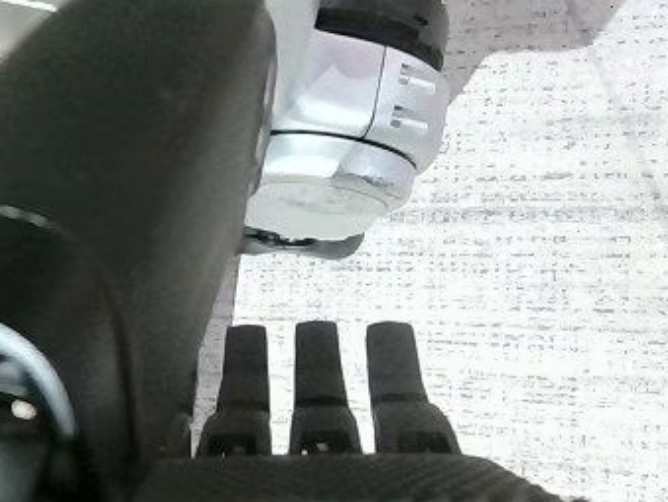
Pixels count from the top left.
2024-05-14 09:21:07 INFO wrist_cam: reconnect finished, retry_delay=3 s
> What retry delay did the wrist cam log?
3 s
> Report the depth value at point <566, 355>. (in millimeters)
625
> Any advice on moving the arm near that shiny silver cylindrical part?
Move slowly and keep the fingers clear of it so nothing gets knocked or scratched.
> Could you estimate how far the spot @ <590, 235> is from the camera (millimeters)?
638
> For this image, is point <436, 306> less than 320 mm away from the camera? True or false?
false
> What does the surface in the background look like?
Pale, with dark flecks, like carpet
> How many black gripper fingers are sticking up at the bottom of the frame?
Three black fingers are visible.
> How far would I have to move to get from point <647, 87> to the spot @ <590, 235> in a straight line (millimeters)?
150
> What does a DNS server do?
Translates domain names into IP addresses
